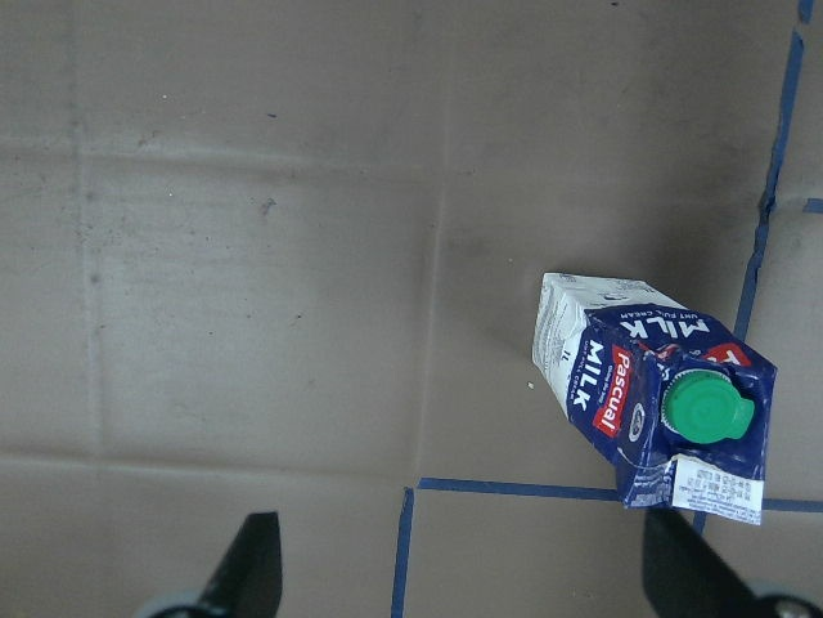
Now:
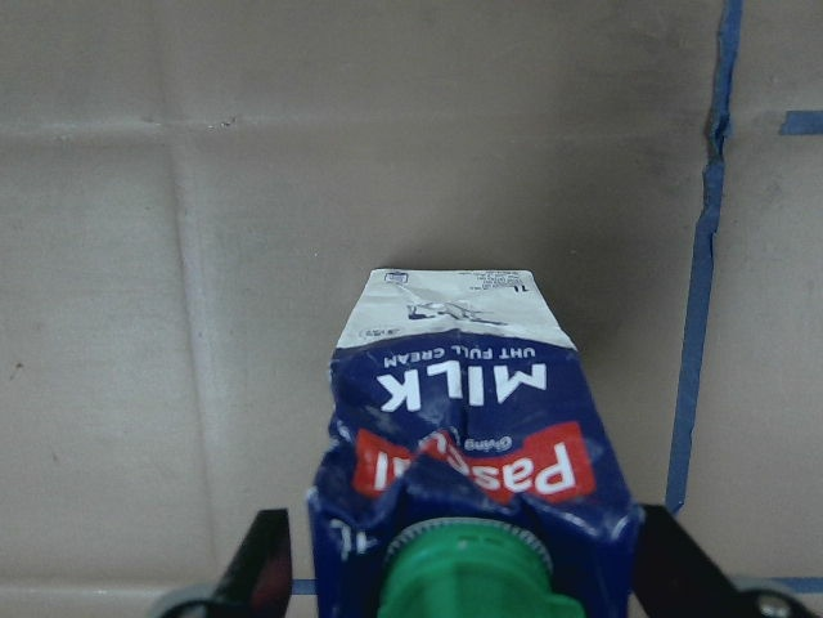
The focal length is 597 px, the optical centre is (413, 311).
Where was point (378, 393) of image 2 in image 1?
[623, 329]
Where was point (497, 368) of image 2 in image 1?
[680, 322]
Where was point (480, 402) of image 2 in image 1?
[676, 336]
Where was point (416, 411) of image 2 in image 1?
[646, 338]
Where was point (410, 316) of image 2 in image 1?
[605, 298]
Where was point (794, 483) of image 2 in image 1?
[793, 433]
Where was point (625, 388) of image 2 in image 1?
hidden
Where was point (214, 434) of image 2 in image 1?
[422, 373]
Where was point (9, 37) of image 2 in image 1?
[343, 107]
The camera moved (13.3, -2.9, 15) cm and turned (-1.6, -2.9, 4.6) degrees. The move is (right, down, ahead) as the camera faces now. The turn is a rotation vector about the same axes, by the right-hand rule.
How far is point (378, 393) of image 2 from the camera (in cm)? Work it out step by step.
In image 1: (623, 329)
Lens distortion: small
With the camera's turn undone = (623, 329) rotated by (1.6, 2.9, -4.6) degrees = (658, 294)
Disparity in x = 658 - 378 = 280 px
Pixels from centre = 658 - 413 = 245 px
Depth = (focal length · move right - pixels from centre · move ahead) / disparity = (597 · 13.3 - 245 · 15) / 280 = (7940.1 - 3675) / 280 = 4265.1 / 280 = 15.2 cm
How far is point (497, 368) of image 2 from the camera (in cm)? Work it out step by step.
In image 1: (680, 322)
Lens distortion: small
With the camera's turn undone = (680, 322) rotated by (1.6, 2.9, -4.6) degrees = (717, 282)
Disparity in x = 717 - 497 = 220 px
Pixels from centre = 717 - 413 = 304 px
Depth = (focal length · move right - pixels from centre · move ahead) / disparity = (597 · 13.3 - 304 · 15) / 220 = (7940.1 - 4560) / 220 = 3380.1 / 220 = 15.4 cm
